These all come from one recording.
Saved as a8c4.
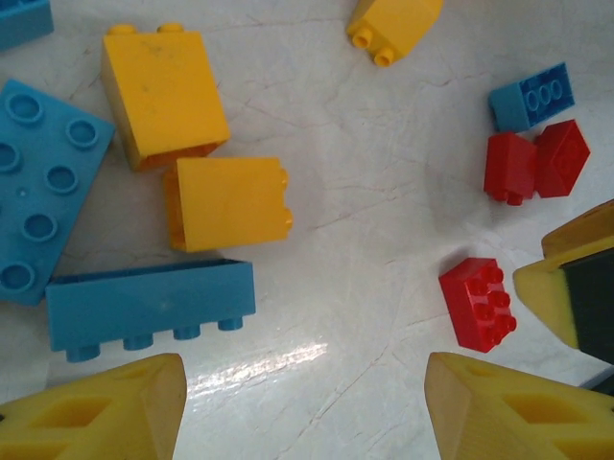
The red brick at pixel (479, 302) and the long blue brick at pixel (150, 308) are 7.2 in apart.
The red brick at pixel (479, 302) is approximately 1.4 in in width.
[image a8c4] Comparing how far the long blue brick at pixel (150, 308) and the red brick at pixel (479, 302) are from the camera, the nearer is the long blue brick.
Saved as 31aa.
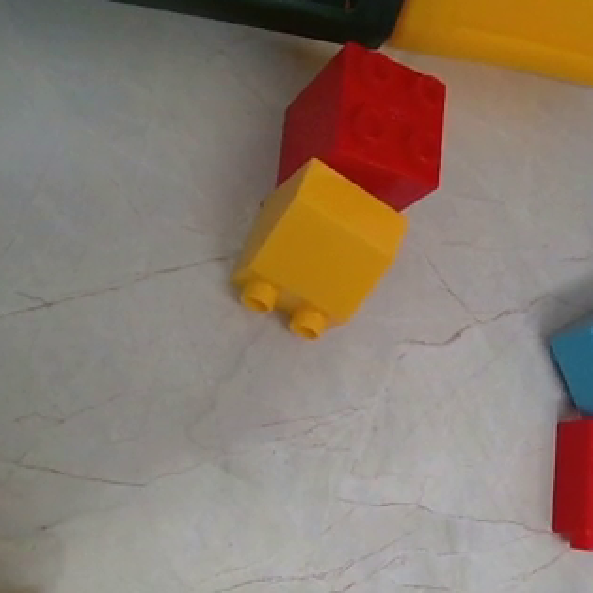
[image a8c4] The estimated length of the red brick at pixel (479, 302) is 2.2 in.
